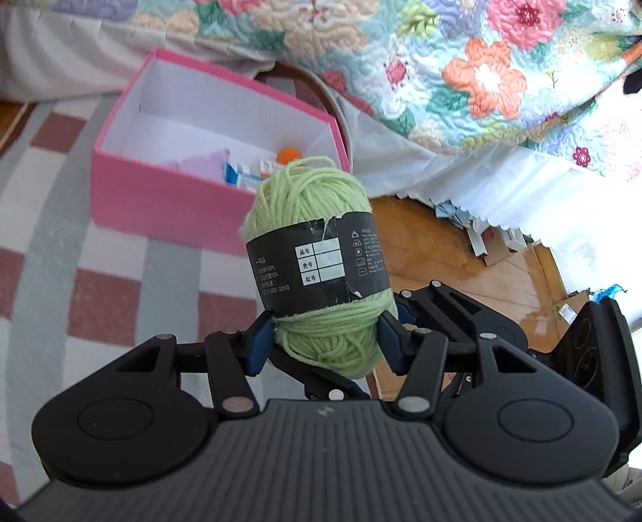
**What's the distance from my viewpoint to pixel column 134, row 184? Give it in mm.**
Looks like 214 mm.

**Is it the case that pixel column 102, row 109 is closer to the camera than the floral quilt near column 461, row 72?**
Yes.

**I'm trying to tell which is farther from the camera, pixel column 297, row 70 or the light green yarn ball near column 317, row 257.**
That's pixel column 297, row 70.

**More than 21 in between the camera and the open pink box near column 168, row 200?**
No.

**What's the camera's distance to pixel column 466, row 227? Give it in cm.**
86.8 cm from the camera.

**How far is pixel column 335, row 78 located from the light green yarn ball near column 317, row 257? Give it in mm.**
My estimate is 365 mm.

